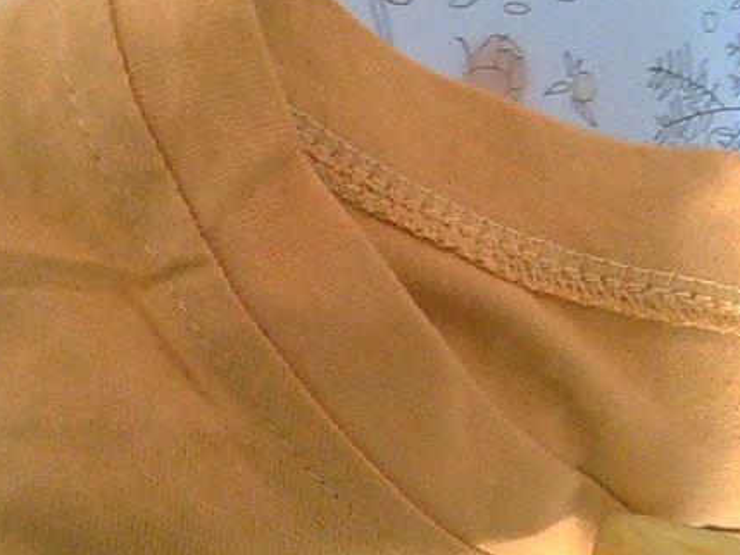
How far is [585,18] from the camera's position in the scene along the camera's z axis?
0.17m

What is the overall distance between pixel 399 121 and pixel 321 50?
0.054ft

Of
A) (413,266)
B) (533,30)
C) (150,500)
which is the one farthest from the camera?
(533,30)

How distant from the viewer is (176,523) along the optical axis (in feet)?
0.24

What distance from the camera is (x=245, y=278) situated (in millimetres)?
82

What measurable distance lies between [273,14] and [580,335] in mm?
69

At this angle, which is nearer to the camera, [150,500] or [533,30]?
[150,500]

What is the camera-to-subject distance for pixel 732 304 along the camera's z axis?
0.12m

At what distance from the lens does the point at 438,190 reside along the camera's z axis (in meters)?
0.11

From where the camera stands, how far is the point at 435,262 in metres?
0.10

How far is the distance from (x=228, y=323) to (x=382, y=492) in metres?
0.03

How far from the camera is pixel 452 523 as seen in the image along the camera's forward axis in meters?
0.09

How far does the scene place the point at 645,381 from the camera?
0.362 ft

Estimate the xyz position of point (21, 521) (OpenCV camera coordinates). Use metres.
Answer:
(-0.037, 0.026, 0.068)

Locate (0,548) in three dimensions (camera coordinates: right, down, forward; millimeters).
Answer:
(-39, 29, 67)

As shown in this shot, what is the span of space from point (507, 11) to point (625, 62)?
0.04m

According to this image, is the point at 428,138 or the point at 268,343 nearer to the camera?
the point at 268,343

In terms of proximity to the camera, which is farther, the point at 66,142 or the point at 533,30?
the point at 533,30

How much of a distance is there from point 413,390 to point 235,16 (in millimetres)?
53

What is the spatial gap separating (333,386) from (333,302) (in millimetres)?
11

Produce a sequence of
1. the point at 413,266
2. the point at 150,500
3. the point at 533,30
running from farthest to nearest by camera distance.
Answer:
the point at 533,30 → the point at 413,266 → the point at 150,500

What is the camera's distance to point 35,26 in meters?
0.08

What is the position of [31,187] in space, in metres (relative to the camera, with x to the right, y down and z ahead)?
(-0.040, -0.011, 0.077)
